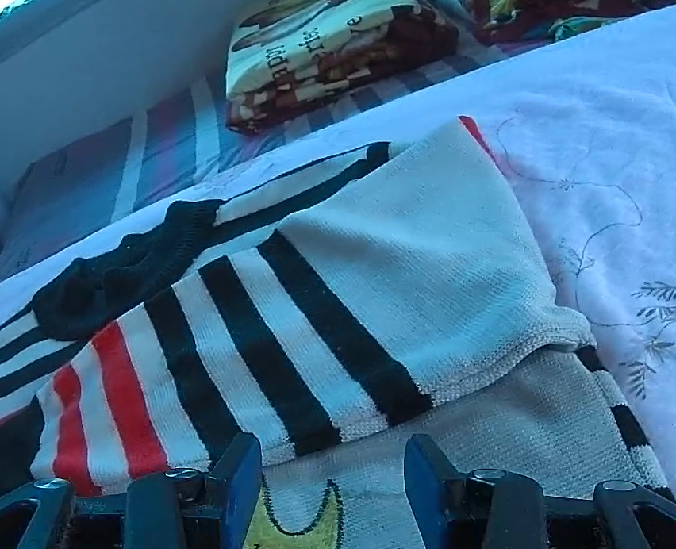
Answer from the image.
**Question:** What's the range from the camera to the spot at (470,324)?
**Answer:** Seen from the camera, the spot at (470,324) lies at a depth of 24.4 centimetres.

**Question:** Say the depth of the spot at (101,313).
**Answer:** The spot at (101,313) has a depth from the camera of 36.7 centimetres.

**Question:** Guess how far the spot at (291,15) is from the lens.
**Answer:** The z-distance from the camera to the spot at (291,15) is 134.2 centimetres.

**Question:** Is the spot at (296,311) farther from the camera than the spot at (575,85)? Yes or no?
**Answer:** no

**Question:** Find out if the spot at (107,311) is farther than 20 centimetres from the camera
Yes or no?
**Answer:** yes

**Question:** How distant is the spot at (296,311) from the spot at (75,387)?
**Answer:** Straight-line distance, the spot at (75,387) to the spot at (296,311): 13.8 centimetres.

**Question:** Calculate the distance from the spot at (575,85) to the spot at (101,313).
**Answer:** The estimated distance from the spot at (101,313) to the spot at (575,85) is 36.3 centimetres.

